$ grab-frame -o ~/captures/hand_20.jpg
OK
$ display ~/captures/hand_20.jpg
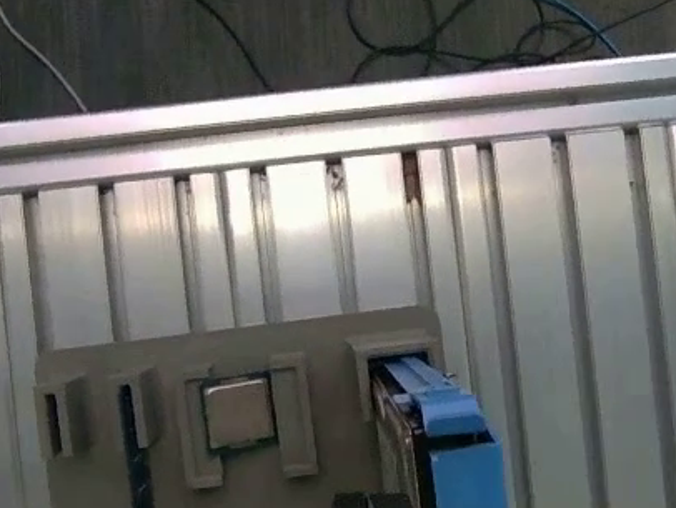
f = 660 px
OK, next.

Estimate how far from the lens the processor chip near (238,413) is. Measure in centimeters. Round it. 32cm.
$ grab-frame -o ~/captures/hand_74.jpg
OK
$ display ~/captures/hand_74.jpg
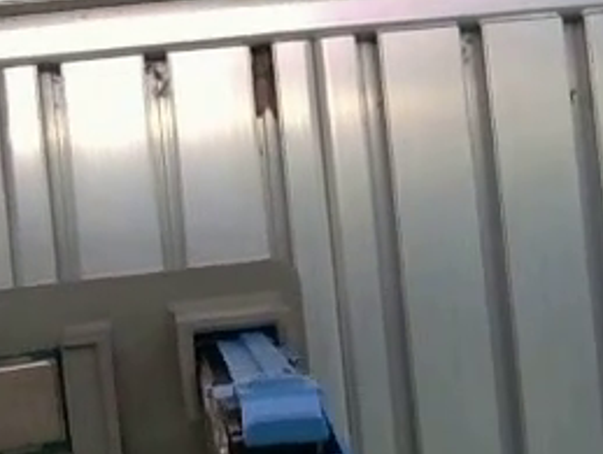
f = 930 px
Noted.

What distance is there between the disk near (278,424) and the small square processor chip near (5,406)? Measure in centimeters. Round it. 16cm.
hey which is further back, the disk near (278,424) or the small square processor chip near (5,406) The small square processor chip.
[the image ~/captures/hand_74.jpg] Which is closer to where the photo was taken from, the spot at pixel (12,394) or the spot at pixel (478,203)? The spot at pixel (12,394).
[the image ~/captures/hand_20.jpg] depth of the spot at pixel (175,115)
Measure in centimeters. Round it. 34cm.
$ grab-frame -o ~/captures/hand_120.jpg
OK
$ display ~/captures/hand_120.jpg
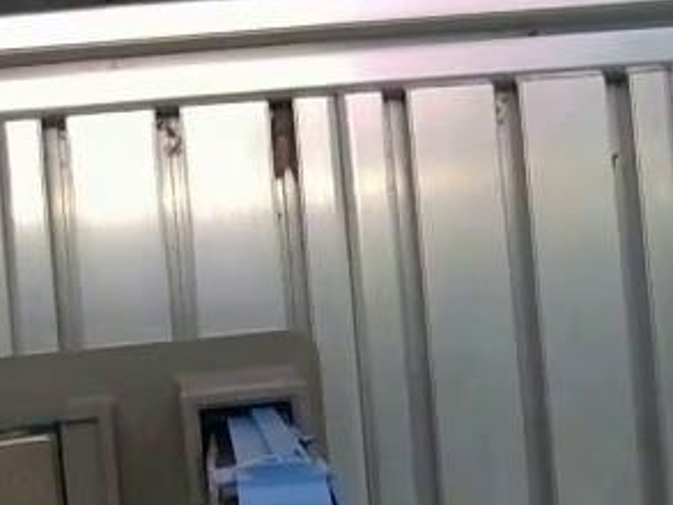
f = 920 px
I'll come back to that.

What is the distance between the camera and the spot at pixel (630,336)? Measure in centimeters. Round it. 34cm.
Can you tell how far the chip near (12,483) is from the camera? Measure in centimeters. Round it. 28cm.
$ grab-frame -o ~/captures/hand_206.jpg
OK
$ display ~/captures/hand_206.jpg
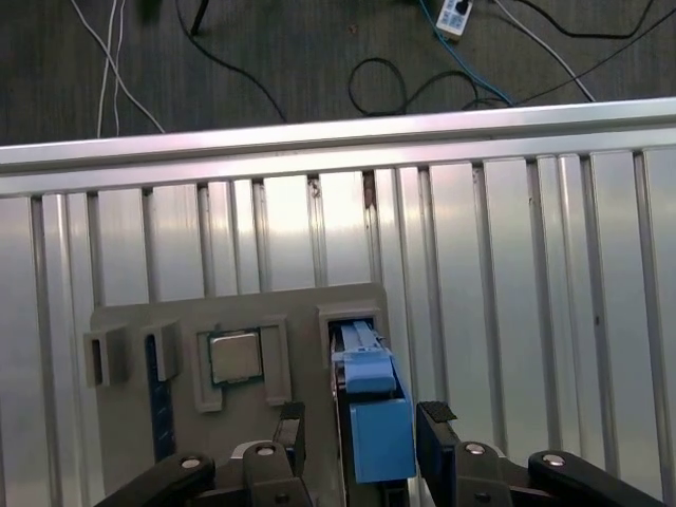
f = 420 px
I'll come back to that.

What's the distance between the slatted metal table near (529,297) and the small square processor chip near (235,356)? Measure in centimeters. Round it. 21cm.
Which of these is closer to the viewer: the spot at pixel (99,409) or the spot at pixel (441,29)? The spot at pixel (99,409).
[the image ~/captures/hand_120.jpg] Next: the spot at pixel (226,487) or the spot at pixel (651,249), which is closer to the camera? The spot at pixel (226,487).
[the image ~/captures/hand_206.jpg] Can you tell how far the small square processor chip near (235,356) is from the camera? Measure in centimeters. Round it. 28cm.
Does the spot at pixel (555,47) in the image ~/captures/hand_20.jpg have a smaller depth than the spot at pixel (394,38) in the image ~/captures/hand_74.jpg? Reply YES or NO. NO.
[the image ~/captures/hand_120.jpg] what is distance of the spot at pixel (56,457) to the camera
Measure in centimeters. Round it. 29cm.
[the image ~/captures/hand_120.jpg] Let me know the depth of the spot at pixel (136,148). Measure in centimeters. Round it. 31cm.
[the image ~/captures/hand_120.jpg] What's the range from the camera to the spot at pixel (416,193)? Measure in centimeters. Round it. 33cm.
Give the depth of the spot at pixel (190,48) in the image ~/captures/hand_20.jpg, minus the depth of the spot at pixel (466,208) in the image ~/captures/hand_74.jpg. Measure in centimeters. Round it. 83cm.
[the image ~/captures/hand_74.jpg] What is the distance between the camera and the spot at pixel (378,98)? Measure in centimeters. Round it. 36cm.
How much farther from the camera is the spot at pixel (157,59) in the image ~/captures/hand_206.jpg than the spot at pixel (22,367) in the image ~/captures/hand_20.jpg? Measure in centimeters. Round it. 81cm.
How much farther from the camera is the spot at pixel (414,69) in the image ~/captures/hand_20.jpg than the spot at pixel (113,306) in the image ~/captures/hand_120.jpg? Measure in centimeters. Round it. 90cm.
